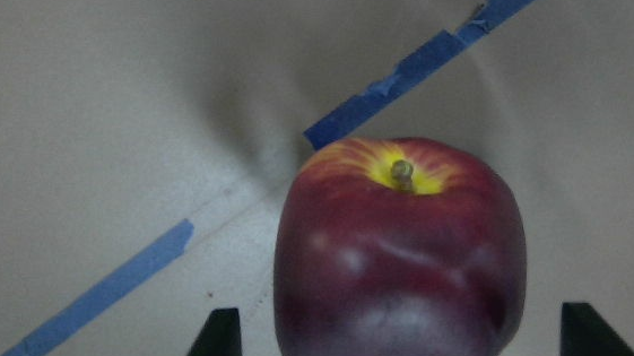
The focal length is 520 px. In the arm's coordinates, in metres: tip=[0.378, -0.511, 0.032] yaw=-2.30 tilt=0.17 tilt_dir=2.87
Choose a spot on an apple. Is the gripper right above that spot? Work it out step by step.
Apple: at (399, 268)
Spot straight below the gripper: (398, 320)
Offset right in the picture ≈ -0.004 m
Offset up in the picture ≈ 0.031 m
Picture right, in the arm's axes = (cos(yaw), sin(yaw)) = (cos(-2.30), sin(-2.30)) = (-0.666, -0.746)
Picture up, in the arm's axes = (-sin(yaw), cos(yaw)) = (0.746, -0.666)
Move = offset right * picture right + offset up * picture up = -0.004 * (-0.666, -0.746) + 0.031 * (0.746, -0.666) = (0.026, -0.018) m
Goal = tip + move = (0.378, -0.511) + (0.026, -0.018) = (0.404, -0.529) m
Length of the move = sqrt(0.026^2 + (-0.018)^2) = 0.032 m
Lined up (within 0.02 m)? 0.032 >= 0.02, so no
